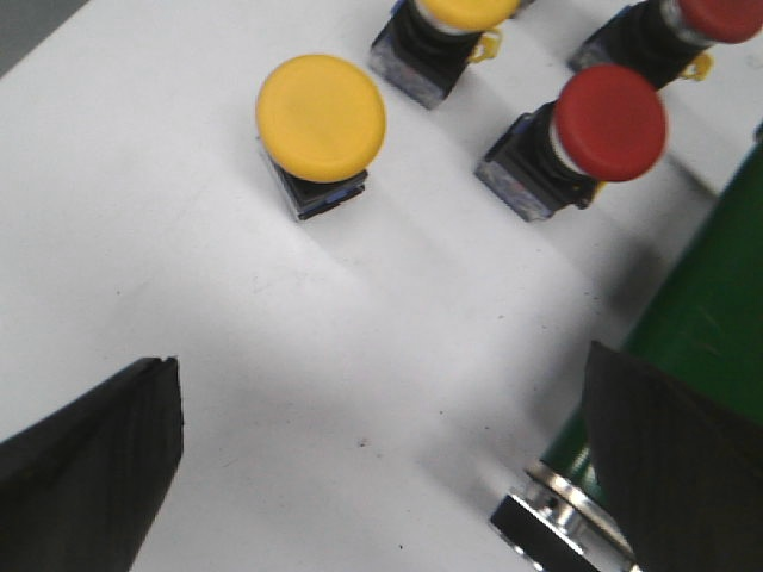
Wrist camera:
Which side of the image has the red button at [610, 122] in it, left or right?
right

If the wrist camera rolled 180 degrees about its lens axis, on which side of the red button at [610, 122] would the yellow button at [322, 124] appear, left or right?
right

